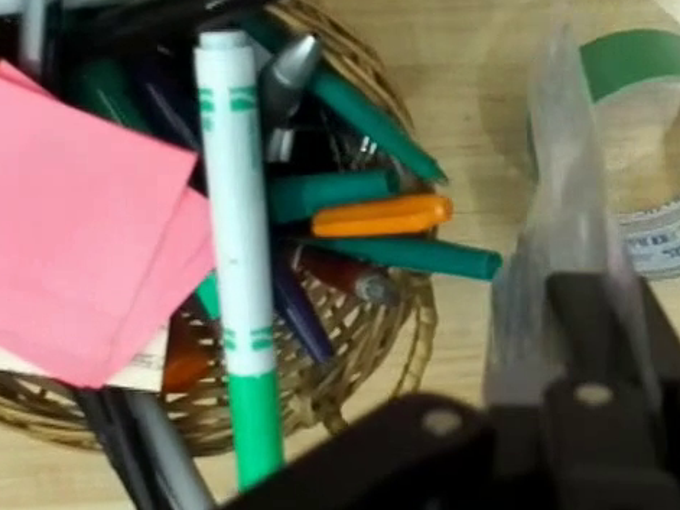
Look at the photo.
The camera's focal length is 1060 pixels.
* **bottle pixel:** not in the image
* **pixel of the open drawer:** no open drawer visible
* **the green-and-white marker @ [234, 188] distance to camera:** 27.8 centimeters
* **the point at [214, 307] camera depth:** 30.7 centimeters
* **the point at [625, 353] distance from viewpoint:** 13.7 centimeters
